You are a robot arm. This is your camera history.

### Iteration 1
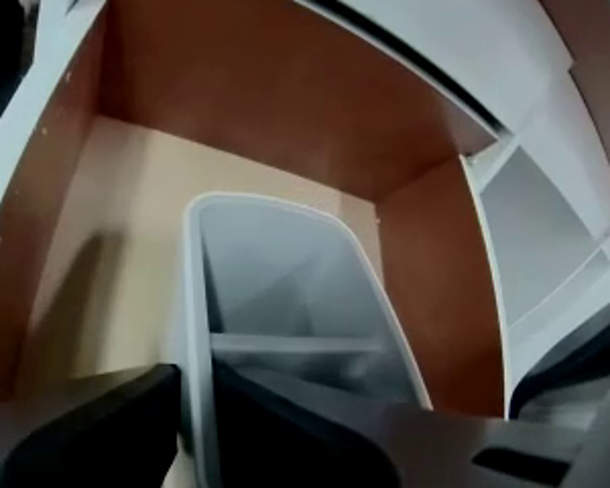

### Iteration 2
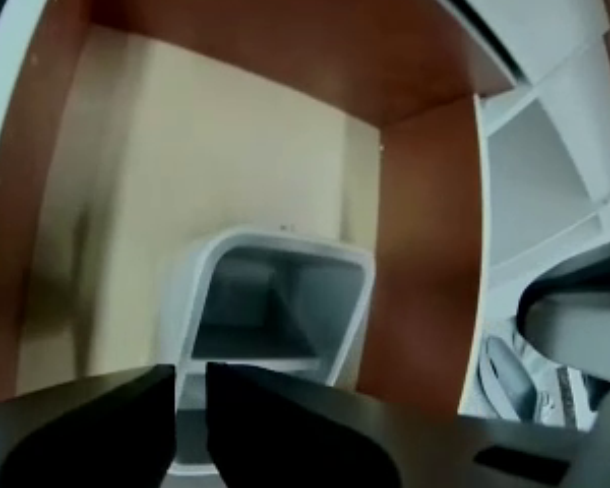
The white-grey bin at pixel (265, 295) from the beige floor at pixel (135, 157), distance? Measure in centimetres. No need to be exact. It's about 13 cm.
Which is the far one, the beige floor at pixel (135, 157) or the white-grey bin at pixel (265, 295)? It would be the white-grey bin.
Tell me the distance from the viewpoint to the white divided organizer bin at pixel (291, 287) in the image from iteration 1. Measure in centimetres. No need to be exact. 17 cm from the camera.
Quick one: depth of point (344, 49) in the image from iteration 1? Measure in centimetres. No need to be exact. About 16 cm.
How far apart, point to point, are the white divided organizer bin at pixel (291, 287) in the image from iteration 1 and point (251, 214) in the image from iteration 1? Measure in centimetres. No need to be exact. They're about 5 cm apart.
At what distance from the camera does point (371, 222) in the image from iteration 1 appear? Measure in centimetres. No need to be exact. 32 cm, roughly.
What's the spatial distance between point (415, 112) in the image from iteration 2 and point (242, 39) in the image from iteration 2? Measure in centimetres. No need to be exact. Close to 17 cm.
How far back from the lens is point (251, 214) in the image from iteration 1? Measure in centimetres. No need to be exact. Looks like 14 cm.
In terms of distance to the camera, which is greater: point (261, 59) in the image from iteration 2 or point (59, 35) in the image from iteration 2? Point (261, 59) in the image from iteration 2.
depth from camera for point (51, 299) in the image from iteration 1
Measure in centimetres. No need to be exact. The camera is 13 cm from point (51, 299) in the image from iteration 1.
